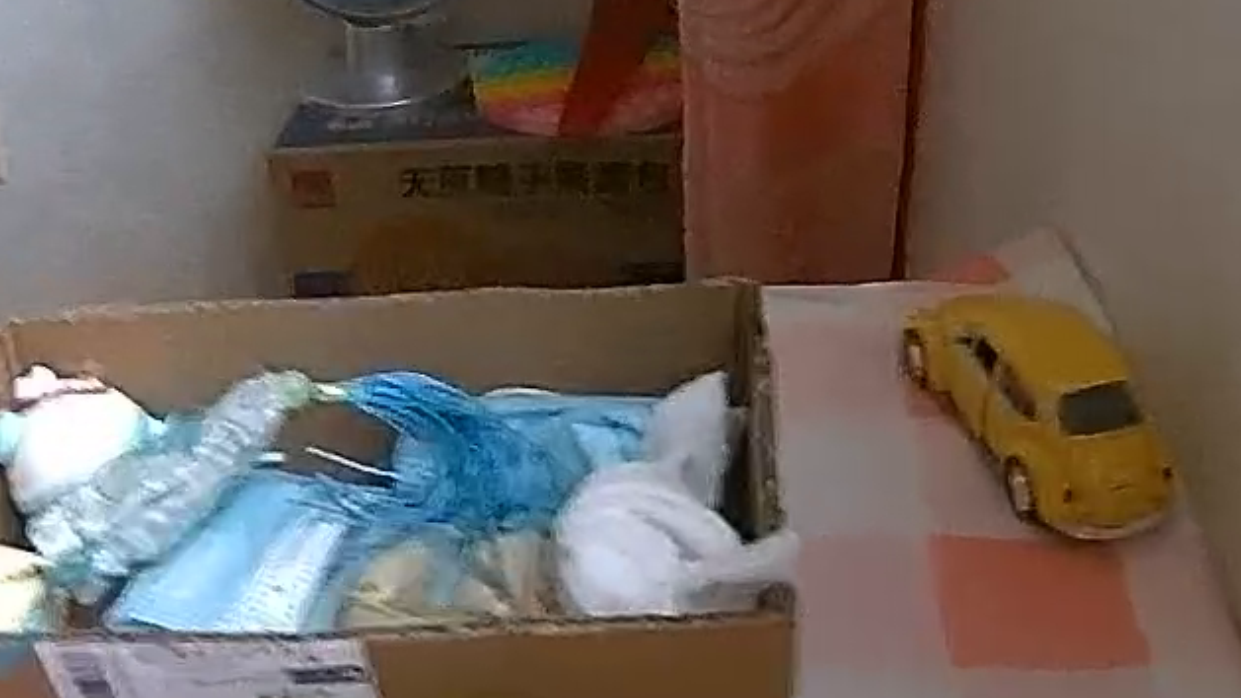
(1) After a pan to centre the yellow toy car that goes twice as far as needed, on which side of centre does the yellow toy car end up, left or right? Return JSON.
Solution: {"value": "left"}
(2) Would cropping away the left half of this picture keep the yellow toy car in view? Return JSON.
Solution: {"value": "yes"}
